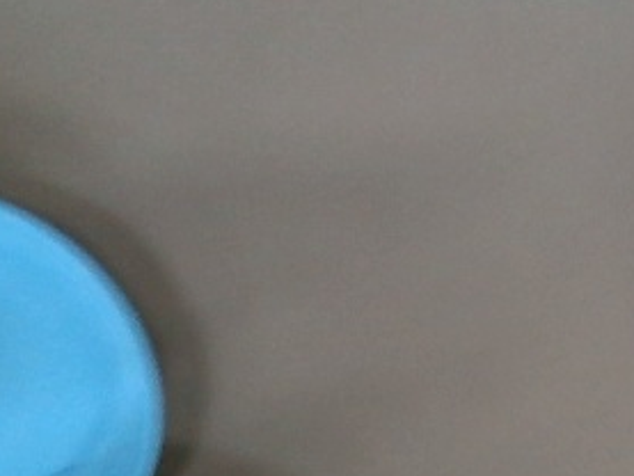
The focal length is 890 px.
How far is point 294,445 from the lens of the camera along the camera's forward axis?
1.427 ft

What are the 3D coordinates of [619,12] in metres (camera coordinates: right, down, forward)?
(0.125, -0.093, 0.350)

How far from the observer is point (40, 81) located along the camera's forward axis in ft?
1.307

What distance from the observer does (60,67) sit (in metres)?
0.395

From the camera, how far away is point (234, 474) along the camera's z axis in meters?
0.445

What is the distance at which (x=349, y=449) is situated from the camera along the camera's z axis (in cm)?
43.2

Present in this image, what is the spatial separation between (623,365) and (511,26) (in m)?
0.164

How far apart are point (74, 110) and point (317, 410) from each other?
17.4cm

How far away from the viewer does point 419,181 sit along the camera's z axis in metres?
0.386

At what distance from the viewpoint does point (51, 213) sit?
1.365 feet

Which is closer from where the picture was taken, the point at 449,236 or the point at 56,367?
the point at 449,236

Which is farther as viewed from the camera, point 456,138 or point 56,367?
point 56,367

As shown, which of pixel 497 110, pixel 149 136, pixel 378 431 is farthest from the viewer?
pixel 378 431

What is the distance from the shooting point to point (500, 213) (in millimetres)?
384

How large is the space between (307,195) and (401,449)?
132 millimetres

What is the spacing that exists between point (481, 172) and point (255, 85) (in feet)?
0.341

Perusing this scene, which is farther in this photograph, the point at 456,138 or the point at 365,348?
the point at 365,348

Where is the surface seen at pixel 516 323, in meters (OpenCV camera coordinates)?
(0.091, 0.039, 0.399)

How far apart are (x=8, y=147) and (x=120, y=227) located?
58 millimetres

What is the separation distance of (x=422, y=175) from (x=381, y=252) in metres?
0.041

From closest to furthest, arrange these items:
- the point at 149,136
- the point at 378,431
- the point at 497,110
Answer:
the point at 497,110
the point at 149,136
the point at 378,431

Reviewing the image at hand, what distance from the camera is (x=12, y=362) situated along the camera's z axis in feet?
1.419

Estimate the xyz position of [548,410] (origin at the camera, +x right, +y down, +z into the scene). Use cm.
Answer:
(10.9, 8.2, 41.0)
